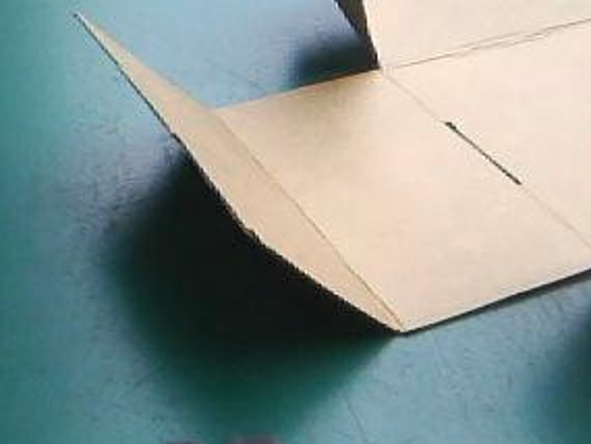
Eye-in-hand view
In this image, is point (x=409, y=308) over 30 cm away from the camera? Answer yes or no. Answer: Yes.
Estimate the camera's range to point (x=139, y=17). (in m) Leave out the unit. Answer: 0.610
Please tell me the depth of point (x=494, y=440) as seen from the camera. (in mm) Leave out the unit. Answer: 367
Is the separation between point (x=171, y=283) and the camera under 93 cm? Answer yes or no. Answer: Yes.
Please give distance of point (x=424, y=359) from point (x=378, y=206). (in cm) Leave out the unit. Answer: 9.8
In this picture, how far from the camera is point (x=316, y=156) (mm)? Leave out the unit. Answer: 503
